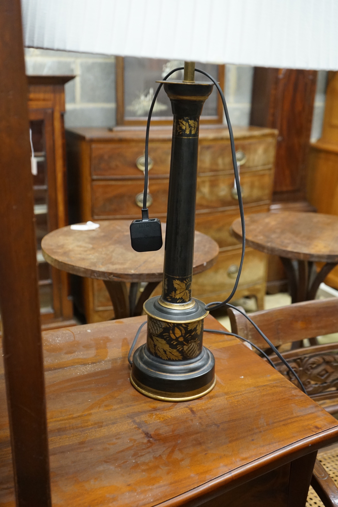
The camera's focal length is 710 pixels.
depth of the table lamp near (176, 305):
1041 mm
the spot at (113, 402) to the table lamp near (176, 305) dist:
168 mm
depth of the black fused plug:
1043 mm
